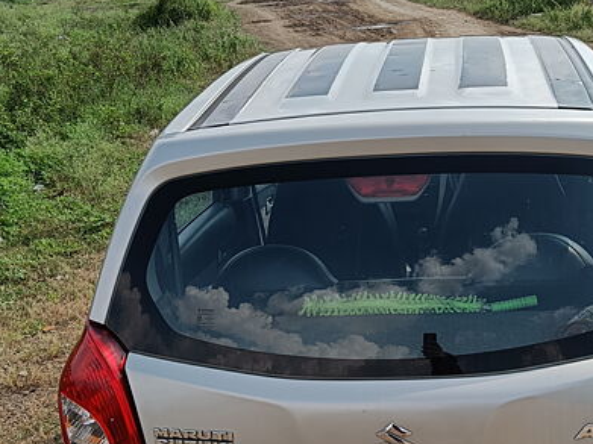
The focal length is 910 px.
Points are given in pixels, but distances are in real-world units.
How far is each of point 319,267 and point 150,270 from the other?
381 millimetres

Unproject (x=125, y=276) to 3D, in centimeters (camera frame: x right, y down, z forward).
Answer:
(-38, 12, 205)

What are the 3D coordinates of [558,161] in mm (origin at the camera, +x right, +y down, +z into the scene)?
(551, -128, 1881)

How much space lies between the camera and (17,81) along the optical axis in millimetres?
12335

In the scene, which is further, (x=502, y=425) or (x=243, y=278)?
(x=243, y=278)

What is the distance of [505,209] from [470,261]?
0.47ft

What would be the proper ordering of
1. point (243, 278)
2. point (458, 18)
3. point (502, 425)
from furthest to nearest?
point (458, 18), point (243, 278), point (502, 425)

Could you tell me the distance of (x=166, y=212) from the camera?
2.07 meters

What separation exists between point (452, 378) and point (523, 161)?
0.48m

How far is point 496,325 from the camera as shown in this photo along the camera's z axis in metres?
1.86

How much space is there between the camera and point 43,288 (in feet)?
20.3

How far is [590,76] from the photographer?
7.88ft

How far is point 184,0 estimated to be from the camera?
2517cm

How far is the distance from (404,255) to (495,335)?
0.95ft

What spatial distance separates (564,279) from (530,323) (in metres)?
0.16

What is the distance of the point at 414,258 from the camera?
2002 millimetres

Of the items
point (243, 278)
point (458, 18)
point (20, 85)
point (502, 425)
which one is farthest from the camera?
point (458, 18)

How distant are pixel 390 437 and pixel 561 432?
34cm

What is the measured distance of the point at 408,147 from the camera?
1918 millimetres

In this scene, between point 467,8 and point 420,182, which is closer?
point 420,182

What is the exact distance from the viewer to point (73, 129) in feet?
35.0

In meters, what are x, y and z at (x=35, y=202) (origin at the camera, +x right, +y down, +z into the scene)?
(-2.30, -0.17, 8.22)

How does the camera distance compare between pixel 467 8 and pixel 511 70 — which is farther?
pixel 467 8
